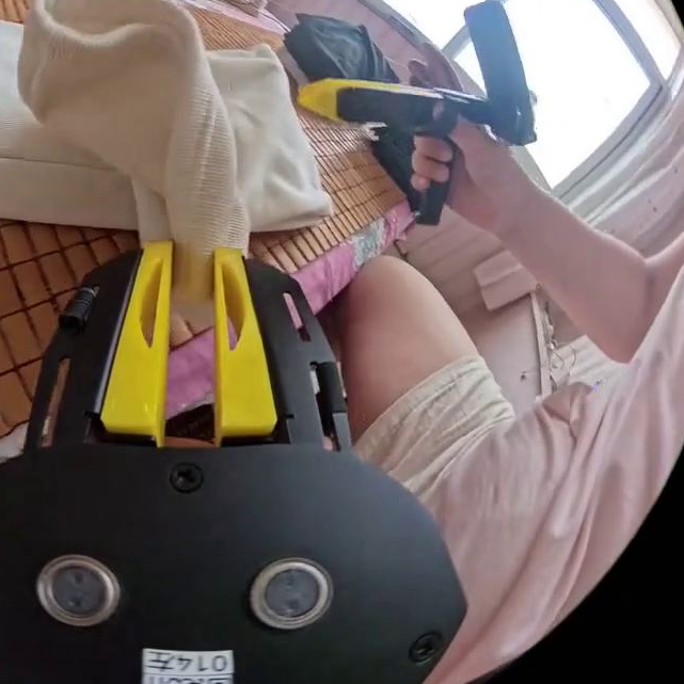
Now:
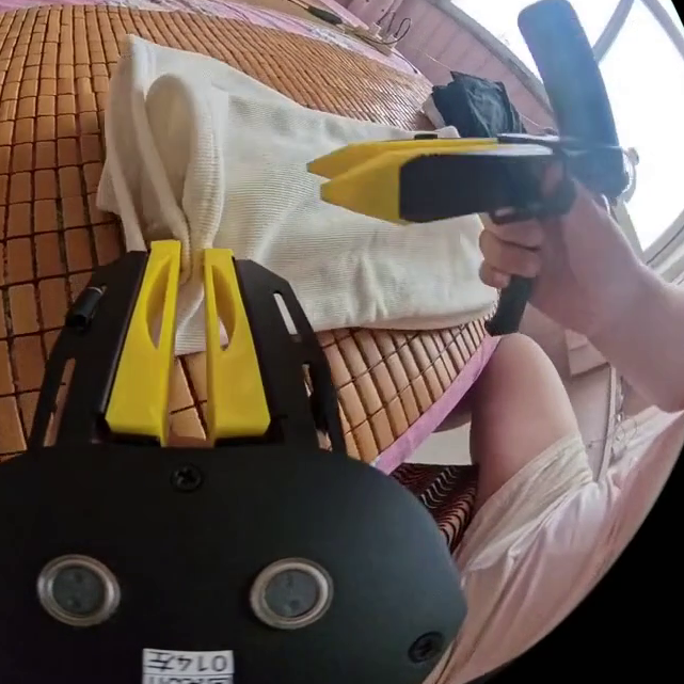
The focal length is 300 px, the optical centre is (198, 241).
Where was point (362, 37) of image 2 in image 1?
[229, 1]
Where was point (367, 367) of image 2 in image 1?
hidden
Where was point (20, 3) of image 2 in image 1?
out of view
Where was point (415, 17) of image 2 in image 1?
out of view
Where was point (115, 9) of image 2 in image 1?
out of view
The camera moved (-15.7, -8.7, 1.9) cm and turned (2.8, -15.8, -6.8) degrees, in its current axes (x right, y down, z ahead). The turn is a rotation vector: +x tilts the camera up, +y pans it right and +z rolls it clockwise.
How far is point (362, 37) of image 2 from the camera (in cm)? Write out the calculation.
Same point in image 1: (229, 1)
Lens distortion: too large to triangulate
Depth ≈ 102.7 cm
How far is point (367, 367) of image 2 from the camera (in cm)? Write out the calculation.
Same point in image 1: hidden, so can't triangulate
Depth ≈ 25.7 cm
